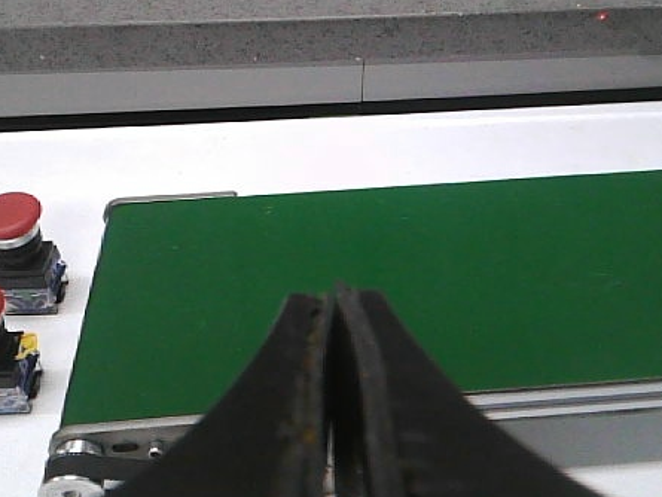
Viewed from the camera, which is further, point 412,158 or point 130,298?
point 412,158

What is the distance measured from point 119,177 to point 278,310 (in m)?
0.24

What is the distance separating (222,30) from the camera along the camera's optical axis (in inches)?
22.03

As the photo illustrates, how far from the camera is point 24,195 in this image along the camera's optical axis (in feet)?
1.43

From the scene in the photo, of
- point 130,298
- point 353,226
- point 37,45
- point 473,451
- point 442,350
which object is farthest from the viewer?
point 37,45

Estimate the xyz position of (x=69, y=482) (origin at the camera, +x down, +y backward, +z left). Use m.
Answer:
(0.096, -0.316, 0.108)

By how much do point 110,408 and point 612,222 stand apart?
28.9 centimetres

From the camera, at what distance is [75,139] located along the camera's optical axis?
23.70 inches

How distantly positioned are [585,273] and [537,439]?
0.295 feet

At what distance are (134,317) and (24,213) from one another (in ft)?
0.35

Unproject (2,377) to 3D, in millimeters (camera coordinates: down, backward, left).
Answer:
(67, -395, 173)

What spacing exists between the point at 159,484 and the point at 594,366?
32.1 centimetres

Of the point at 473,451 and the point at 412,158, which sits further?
the point at 412,158

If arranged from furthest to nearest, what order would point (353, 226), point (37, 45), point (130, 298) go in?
point (37, 45), point (353, 226), point (130, 298)

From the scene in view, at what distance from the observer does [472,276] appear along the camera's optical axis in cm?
39.6

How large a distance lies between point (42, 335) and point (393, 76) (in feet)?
1.11

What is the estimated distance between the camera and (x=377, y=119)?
0.62 metres

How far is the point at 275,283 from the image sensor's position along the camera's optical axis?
39.5 centimetres

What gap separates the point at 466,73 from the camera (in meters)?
0.61

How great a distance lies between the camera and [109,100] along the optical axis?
605 mm

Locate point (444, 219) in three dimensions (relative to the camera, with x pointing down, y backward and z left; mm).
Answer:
(-17, -429, -66)

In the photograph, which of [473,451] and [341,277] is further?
[341,277]

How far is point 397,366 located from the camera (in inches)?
3.60
